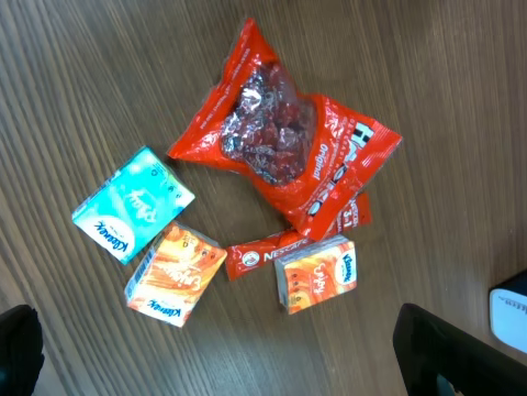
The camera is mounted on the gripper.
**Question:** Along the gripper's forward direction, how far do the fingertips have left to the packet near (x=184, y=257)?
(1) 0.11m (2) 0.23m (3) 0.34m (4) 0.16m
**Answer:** 4

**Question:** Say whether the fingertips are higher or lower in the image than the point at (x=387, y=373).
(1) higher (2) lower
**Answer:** 1

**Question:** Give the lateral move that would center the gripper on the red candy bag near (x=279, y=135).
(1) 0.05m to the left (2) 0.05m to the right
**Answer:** 2

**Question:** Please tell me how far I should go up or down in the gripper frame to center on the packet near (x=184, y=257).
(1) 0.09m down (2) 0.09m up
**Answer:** 1

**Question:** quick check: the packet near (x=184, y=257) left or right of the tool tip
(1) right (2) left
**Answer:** 2

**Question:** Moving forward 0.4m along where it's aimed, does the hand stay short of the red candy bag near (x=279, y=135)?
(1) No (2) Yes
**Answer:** 1

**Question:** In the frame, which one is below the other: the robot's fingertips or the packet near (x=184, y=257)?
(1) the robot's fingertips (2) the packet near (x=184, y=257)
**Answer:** 1

